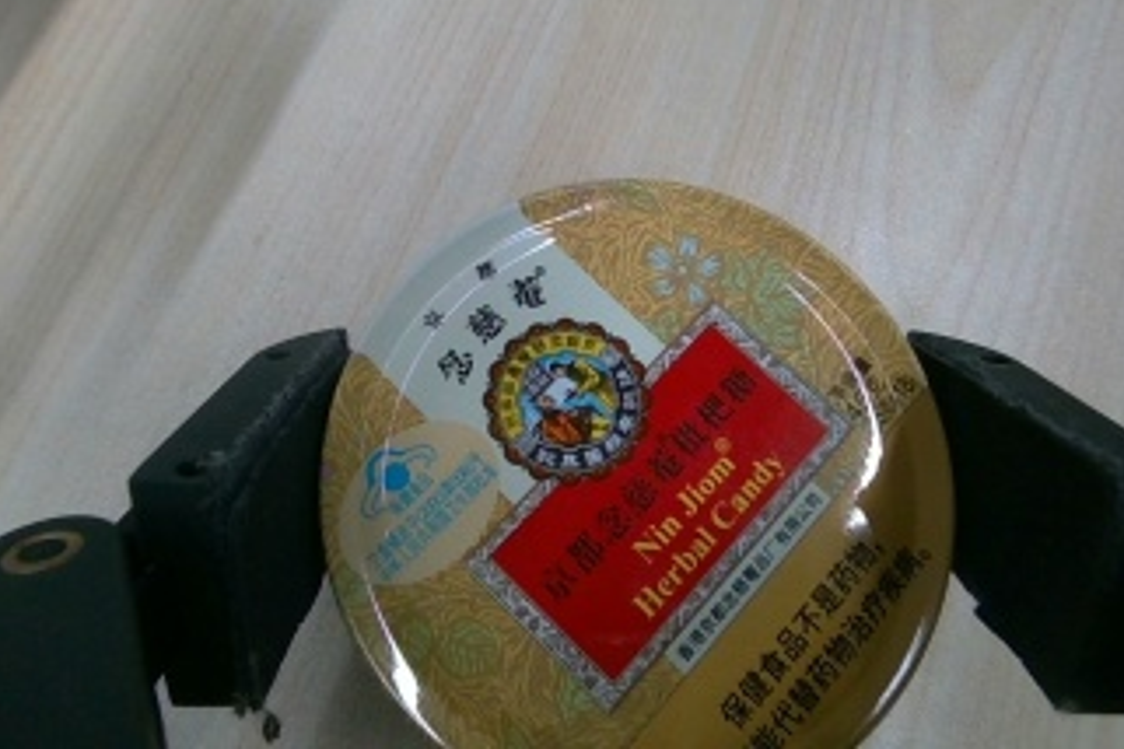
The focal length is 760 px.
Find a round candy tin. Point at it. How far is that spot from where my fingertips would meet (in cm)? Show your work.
Where the fingertips would meet: pixel (621, 379), depth ≈ 11.4 cm
Round candy tin: pixel (642, 495), depth ≈ 7.8 cm
Forward = object depth − fingertip depth = 7.8 − 11.4 = -3.6 cm
Right of the fingertips ≈ -0.1 cm
Down from the fingertips ≈ 0.9 cm
Distance = √(forward² + right² + down²) = √((-3.6)² + (-0.1)² + 0.9²) = 3.7 cm
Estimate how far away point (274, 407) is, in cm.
7.7
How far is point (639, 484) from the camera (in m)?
0.08
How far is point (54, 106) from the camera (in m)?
0.12
